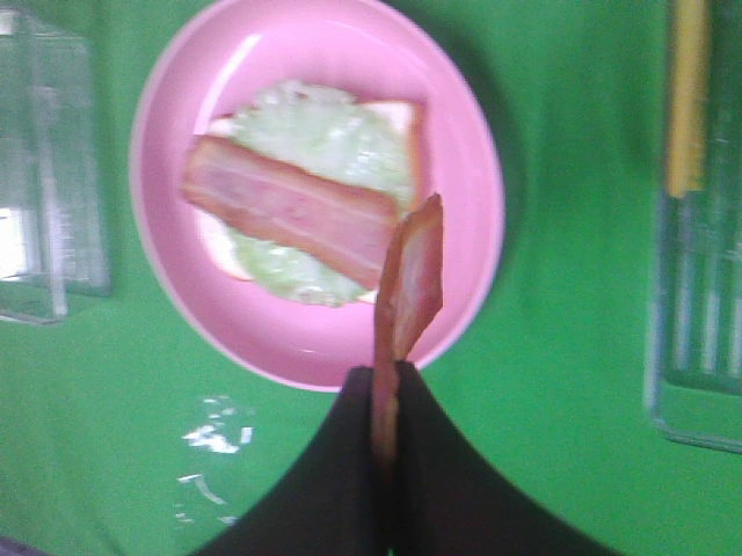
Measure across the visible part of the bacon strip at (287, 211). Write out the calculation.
True span ≈ 3.9 cm
Edge pixels: (275, 240), (304, 172)
Span in the image = √((304 − 275)² + (240 − 172)²) = 74 px
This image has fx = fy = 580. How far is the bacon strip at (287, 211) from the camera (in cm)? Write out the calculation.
Depth = focal length × true span / span in the image = 580 × 3.9 / 74 = 30.6 cm
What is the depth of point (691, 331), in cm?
27.2
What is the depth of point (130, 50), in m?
0.356
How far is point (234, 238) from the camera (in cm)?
31.6
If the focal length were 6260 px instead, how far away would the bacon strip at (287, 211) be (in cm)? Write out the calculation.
Depth = focal length × true span / span in the image = 6260 × 3.9 / 74 = 329.9 cm
